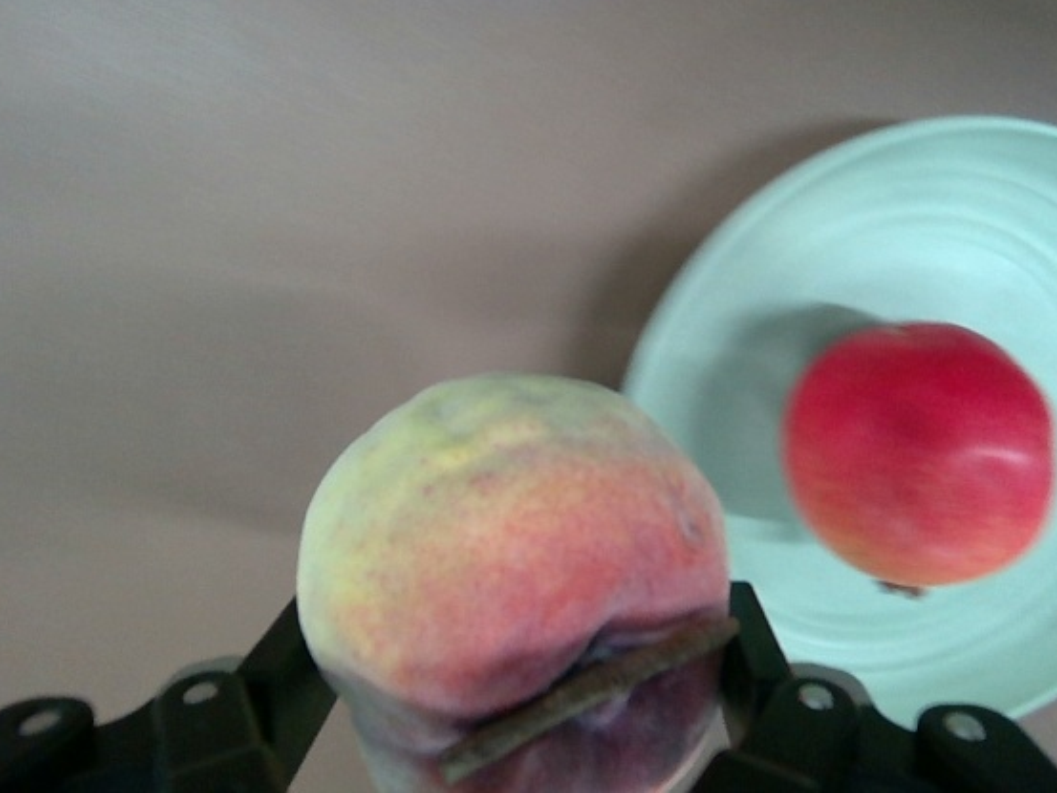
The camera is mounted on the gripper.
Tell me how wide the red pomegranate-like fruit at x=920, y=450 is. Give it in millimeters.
Around 74 millimeters across.
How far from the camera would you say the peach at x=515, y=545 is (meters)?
About 0.107 meters from the camera.
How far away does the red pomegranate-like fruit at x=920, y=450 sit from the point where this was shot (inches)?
Around 7.9 inches.
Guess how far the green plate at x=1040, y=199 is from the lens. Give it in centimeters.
That's 25.4 centimeters.
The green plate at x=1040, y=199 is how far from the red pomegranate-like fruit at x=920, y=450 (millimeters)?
They're about 117 millimeters apart.
